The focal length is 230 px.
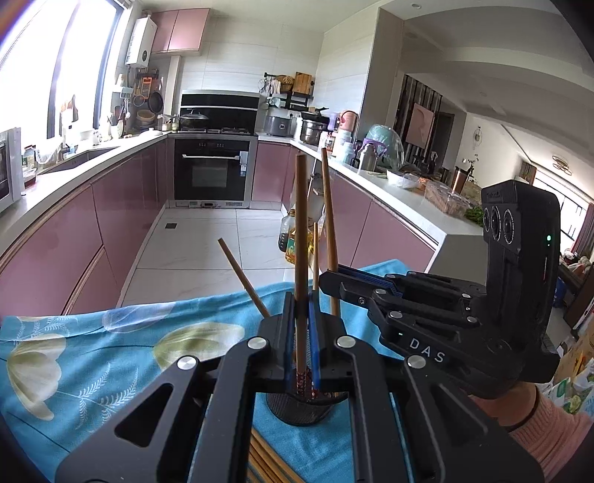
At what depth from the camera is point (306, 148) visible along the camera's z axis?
1743 mm

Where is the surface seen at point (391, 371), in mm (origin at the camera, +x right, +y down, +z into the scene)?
(34, 48, 68)

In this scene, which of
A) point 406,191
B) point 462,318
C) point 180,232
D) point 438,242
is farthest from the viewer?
point 180,232

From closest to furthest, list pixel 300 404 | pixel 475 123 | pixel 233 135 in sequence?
1. pixel 300 404
2. pixel 233 135
3. pixel 475 123

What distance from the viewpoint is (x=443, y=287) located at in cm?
14.5

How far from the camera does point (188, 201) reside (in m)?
2.207

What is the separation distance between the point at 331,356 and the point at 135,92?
281.3 centimetres

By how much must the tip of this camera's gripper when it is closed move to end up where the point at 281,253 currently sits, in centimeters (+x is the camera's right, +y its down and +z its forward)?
(-14.5, 7.7, 171.6)

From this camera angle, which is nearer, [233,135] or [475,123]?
[233,135]

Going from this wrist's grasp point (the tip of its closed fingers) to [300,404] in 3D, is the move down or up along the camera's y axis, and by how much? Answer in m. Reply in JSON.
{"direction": "down", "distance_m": 0.108}

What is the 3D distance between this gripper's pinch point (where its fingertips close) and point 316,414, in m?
0.156

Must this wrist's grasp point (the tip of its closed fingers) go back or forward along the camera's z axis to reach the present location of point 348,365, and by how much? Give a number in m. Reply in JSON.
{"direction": "back", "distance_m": 0.059}

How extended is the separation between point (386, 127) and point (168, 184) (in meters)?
2.094

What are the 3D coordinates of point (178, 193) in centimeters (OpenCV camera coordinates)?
(-127.0, -48.5, 212.5)

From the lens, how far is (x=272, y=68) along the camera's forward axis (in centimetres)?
215.6

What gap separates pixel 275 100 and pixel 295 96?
254mm

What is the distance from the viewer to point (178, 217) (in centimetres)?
203.9

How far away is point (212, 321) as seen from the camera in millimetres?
315

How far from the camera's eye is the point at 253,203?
243.7 cm

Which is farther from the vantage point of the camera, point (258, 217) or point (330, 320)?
point (258, 217)

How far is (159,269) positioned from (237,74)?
2.267 m

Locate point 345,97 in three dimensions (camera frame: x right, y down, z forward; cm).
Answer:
(40.8, -127.2, 173.5)

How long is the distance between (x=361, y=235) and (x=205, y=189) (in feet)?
5.866

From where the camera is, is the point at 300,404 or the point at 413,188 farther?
the point at 413,188

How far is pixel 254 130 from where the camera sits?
2399 millimetres

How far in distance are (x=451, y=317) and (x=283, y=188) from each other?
2.436m

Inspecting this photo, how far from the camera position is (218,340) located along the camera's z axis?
0.289m
